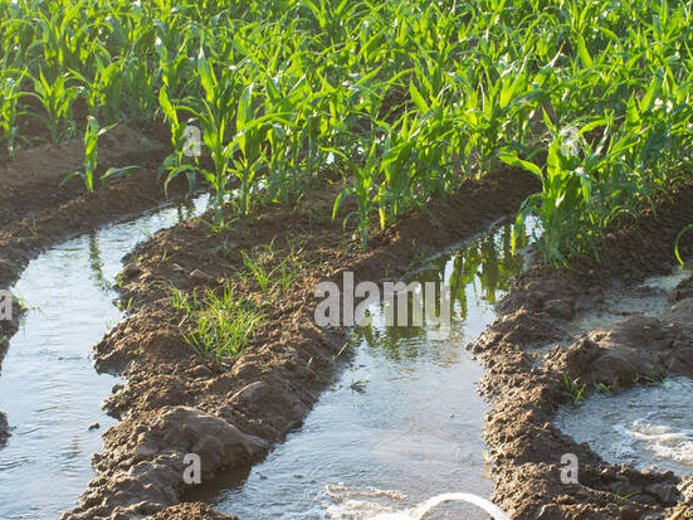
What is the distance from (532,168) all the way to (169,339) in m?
1.90

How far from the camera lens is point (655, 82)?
602 centimetres

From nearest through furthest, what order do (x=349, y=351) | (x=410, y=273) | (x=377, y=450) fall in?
1. (x=377, y=450)
2. (x=349, y=351)
3. (x=410, y=273)

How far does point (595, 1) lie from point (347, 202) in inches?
140

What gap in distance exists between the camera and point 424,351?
4.95m

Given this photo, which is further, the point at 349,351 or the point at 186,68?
the point at 186,68

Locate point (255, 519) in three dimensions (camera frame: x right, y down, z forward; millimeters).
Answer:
(-280, 800, 3659)

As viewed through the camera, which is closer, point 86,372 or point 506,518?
point 506,518

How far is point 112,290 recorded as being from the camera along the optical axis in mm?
5563

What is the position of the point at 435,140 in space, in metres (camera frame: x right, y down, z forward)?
(0.44, -0.58, 5.98)

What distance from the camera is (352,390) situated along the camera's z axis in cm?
455

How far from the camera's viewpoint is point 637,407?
439 centimetres

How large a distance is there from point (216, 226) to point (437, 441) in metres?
2.23

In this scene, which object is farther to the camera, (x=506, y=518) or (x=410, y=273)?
(x=410, y=273)

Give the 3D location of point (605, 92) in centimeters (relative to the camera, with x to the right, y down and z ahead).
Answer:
(148, -95, 690)

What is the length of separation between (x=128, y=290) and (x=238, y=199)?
1135mm

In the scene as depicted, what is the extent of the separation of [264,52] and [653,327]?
342cm

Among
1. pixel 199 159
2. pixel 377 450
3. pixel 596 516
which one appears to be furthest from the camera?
pixel 199 159

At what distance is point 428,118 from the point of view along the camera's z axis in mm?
5953

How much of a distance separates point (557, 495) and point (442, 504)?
0.38 metres

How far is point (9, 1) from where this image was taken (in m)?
8.60

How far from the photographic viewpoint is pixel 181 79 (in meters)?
7.70

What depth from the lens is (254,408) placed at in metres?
4.22
